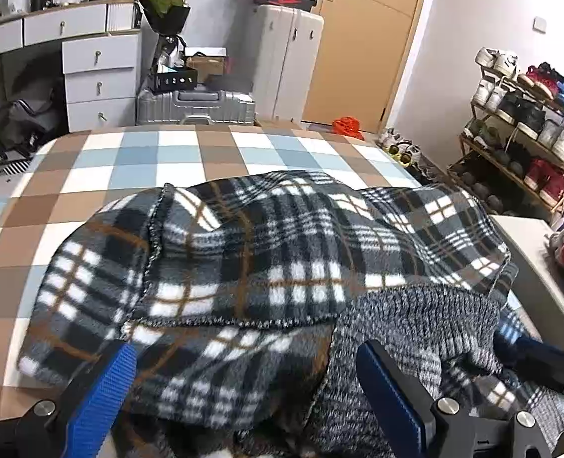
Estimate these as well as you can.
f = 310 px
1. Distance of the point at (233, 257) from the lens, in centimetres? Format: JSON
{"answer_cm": 18.6}
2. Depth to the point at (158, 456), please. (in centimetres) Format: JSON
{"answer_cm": 11.9}
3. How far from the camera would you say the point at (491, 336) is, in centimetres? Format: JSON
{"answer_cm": 20.7}
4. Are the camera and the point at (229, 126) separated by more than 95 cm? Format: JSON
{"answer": false}
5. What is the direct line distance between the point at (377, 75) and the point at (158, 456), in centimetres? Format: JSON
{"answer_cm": 216.8}
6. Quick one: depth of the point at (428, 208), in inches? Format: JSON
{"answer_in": 12.7}
